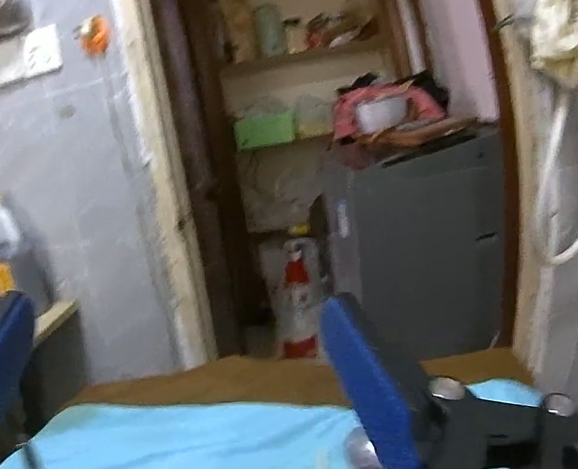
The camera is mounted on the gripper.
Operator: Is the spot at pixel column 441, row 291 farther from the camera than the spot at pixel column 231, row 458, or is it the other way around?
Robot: the spot at pixel column 441, row 291
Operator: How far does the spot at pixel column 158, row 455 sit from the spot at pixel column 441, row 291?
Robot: about 39.8 inches
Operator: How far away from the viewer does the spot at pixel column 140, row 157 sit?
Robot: about 29.4 inches
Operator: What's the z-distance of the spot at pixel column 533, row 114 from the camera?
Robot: about 28.3 inches
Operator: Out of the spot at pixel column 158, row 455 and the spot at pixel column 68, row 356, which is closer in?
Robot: the spot at pixel column 158, row 455
